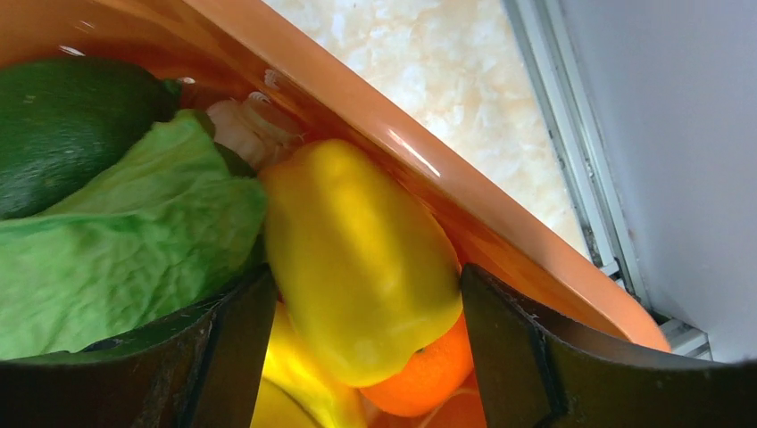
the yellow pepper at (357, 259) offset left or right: Left 0.003 m.
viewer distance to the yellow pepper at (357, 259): 0.129 m.
